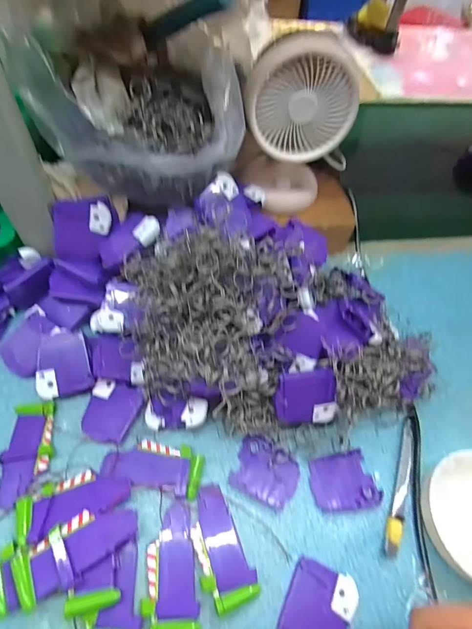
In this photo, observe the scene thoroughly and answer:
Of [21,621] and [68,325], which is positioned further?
[68,325]

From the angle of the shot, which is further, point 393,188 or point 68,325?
point 393,188

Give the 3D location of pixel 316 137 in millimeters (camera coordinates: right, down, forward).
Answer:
(85, -186, 383)

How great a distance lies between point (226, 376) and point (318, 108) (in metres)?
0.277

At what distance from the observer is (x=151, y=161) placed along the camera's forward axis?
32.2 cm

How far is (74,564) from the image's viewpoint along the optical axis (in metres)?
0.275

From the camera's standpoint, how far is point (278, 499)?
0.332 meters

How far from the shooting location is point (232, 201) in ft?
1.262

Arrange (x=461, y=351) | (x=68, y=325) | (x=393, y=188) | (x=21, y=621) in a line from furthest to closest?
(x=393, y=188) > (x=461, y=351) > (x=68, y=325) > (x=21, y=621)

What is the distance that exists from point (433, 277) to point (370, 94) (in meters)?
0.504

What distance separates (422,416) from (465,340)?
12.8 cm

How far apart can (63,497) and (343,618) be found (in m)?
0.248

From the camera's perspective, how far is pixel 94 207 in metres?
0.365

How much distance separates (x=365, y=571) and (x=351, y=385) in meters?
0.156

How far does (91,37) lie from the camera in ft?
1.074

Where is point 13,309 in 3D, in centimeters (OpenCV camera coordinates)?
(-24.6, -0.5, 40.4)

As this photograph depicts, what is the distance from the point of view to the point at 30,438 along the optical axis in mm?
337

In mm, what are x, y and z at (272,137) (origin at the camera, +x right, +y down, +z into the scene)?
(39, -187, 386)

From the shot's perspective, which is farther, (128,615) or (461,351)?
(461,351)

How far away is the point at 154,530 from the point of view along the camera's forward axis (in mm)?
311

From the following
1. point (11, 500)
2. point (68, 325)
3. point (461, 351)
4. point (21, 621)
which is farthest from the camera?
point (461, 351)

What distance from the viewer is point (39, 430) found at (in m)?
0.342

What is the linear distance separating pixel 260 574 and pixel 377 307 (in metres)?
0.269
